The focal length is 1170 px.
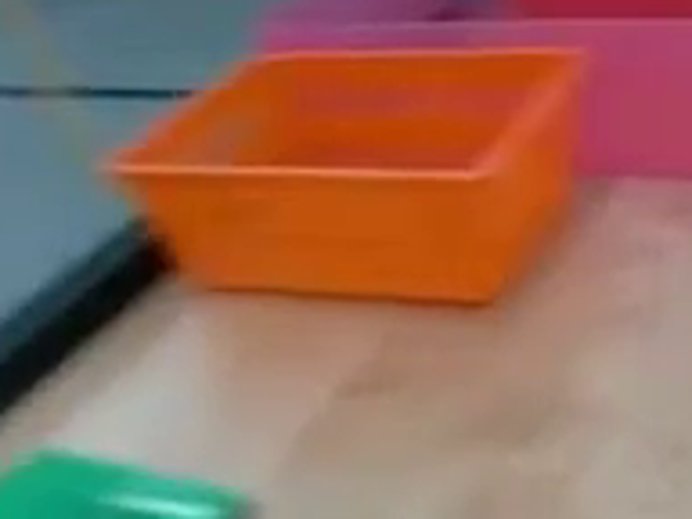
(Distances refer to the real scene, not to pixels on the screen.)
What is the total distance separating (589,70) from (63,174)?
8.444 feet

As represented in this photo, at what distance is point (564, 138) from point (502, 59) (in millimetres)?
41

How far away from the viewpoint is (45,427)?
41.2 cm

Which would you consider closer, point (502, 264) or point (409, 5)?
point (502, 264)

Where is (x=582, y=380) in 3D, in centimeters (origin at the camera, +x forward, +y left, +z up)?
(35.8, -7.3, -3.7)

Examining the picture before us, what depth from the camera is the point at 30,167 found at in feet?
9.83

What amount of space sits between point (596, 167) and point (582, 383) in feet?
0.49

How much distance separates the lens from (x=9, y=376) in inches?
17.09

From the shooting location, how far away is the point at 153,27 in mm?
3785

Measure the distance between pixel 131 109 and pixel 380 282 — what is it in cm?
285.8

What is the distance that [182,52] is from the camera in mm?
3518

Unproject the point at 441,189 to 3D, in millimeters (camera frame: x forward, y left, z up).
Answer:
(386, -32, 22)

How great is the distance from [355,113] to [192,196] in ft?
0.34

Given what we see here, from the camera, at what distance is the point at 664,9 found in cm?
62.2

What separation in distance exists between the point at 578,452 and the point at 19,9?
4202 mm

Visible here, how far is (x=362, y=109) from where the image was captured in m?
0.51

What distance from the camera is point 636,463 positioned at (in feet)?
1.04

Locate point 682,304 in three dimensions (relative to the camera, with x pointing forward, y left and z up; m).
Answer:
(0.381, -0.113, -0.014)

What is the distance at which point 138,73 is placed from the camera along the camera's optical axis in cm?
343.3
